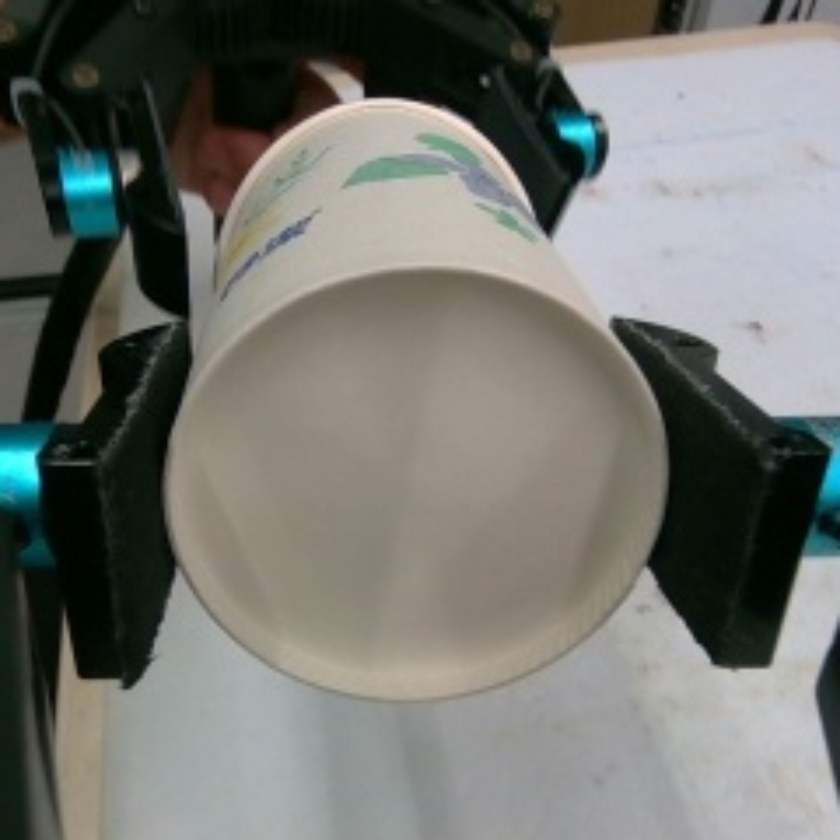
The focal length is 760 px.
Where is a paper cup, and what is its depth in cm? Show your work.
Position in the image: (414, 474)
Edge pixels: (177, 550), (582, 293)
Size in pixels = √((582 − 177)² + (550 − 293)²) = 480 px
True size ≈ 5.1 cm
Depth = focal length × true size ÷ size in pixels = 760 × 5.1 ÷ 480 = 8.1 cm
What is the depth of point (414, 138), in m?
0.114
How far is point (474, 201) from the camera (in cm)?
9.1
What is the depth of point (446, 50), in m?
0.167
